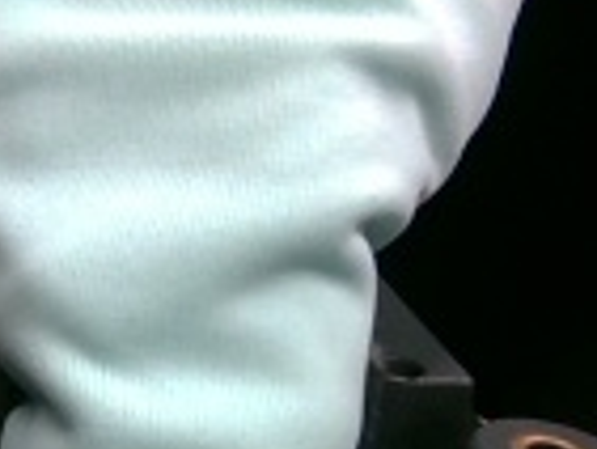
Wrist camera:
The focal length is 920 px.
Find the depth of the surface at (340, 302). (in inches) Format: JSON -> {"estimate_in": 3.0}
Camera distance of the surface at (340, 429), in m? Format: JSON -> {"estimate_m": 0.076}
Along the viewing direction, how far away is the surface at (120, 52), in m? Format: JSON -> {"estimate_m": 0.074}
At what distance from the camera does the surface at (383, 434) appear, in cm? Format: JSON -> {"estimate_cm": 8.1}
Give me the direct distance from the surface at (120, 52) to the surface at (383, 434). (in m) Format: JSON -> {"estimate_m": 0.038}
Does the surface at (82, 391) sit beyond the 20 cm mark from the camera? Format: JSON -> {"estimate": false}
